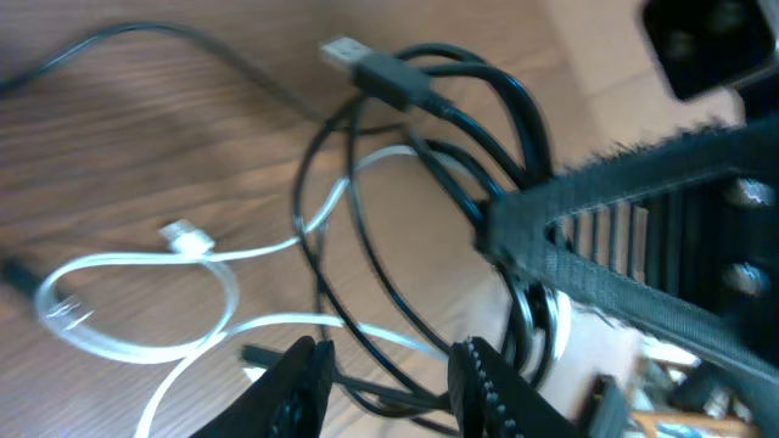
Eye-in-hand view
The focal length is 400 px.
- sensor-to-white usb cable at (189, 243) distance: 24.7 cm
